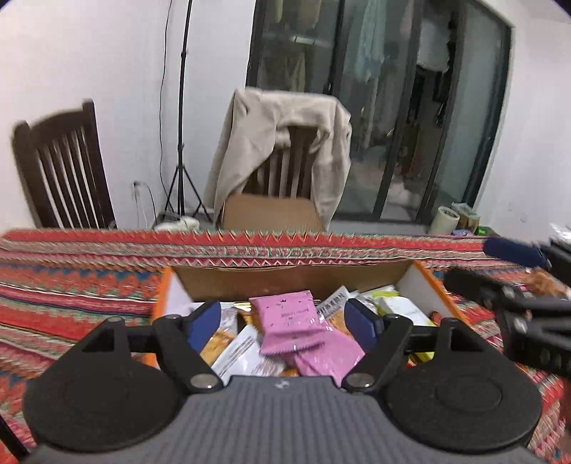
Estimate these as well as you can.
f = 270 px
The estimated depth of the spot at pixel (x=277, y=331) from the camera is 26 centimeters.
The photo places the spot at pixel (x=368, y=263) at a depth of 33 centimeters.
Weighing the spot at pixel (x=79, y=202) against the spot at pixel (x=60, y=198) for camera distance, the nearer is the spot at pixel (x=60, y=198).
